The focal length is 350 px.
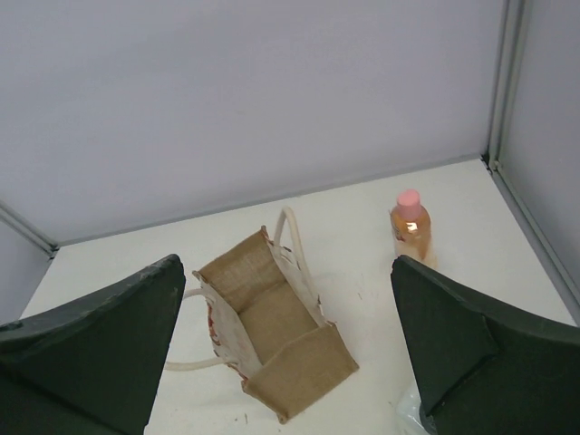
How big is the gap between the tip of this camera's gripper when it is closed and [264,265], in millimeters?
454

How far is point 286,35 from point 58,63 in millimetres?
422

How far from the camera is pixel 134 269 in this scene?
0.83 metres

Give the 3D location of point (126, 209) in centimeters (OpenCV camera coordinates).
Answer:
(-42.9, -2.7, 91.3)

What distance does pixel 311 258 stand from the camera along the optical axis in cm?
69.4

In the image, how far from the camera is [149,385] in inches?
4.43

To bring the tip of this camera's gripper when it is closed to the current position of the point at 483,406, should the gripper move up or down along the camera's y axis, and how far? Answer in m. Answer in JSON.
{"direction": "down", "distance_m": 0.025}

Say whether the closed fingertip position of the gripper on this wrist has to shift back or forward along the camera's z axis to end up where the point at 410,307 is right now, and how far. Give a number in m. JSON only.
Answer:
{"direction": "back", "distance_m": 0.023}

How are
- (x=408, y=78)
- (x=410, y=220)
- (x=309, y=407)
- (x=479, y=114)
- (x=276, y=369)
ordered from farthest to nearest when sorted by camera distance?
(x=479, y=114) > (x=408, y=78) > (x=309, y=407) > (x=410, y=220) > (x=276, y=369)

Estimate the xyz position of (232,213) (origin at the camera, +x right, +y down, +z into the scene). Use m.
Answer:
(-0.143, -0.016, 0.855)

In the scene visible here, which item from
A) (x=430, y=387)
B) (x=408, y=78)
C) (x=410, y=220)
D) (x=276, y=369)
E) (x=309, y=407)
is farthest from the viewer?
(x=408, y=78)

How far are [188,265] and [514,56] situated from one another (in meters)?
0.73

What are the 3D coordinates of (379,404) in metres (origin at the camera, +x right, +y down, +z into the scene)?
(0.123, 0.258, 0.490)

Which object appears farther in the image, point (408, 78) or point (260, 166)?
point (260, 166)

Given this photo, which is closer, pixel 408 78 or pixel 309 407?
pixel 309 407

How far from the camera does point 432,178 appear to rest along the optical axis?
74.6cm

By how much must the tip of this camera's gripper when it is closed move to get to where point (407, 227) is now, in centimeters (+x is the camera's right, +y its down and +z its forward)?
(15.6, -0.8, 32.1)

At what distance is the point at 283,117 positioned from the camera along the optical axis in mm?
712

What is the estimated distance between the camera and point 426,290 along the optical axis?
11.2cm

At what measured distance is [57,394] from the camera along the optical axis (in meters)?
0.07

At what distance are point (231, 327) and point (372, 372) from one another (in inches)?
8.82

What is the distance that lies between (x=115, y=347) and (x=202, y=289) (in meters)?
0.45

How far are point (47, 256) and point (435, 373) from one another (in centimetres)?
117.8

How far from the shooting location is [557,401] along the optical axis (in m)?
0.06

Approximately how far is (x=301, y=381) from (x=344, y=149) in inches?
19.10

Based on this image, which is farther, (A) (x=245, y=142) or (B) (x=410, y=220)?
(A) (x=245, y=142)

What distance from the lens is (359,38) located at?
0.60 m
